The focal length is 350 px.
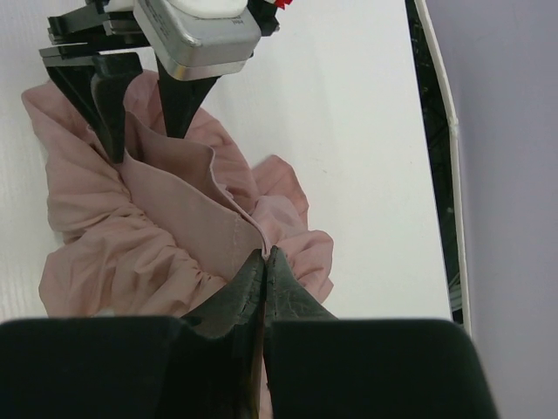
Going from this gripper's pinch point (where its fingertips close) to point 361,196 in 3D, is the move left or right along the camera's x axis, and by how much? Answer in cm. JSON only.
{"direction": "right", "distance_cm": 11.6}

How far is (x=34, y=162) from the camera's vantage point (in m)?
0.323

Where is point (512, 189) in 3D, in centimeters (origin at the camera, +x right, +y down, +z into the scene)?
(32.8, -3.1, 48.3)

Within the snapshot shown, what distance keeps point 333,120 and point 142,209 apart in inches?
11.69

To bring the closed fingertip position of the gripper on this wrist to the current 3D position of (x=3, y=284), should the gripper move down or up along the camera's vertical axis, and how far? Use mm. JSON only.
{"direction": "down", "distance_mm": 47}

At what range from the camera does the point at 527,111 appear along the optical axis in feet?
1.471

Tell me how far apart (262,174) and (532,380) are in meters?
0.467

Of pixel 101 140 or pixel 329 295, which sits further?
pixel 329 295

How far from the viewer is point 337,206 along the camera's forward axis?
1.502ft

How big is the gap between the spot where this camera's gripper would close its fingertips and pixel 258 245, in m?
0.013

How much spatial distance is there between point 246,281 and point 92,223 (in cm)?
19.9

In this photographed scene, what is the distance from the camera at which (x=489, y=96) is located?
501mm

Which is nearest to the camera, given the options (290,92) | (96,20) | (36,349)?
(36,349)

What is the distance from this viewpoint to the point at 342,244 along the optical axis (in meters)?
0.457

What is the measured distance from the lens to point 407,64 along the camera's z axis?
52.3 centimetres

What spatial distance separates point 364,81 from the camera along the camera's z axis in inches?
19.16

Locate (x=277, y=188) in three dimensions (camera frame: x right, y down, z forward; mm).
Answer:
(-4, -27, 408)

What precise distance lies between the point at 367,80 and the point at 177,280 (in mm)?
409

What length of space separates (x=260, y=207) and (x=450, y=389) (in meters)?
0.302

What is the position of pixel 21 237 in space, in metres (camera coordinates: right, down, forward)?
(-0.241, 0.024, 0.316)

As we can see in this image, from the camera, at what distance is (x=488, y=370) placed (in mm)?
543

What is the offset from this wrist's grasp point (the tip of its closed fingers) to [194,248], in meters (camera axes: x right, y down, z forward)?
(-0.047, 0.003, 0.059)

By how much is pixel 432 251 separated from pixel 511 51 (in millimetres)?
294

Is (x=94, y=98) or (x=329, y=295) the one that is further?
(x=329, y=295)

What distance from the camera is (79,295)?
0.252 meters

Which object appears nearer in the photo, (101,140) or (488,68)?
(101,140)

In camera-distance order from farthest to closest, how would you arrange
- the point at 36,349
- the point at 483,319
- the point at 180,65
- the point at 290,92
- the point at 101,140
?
the point at 483,319 → the point at 290,92 → the point at 101,140 → the point at 180,65 → the point at 36,349
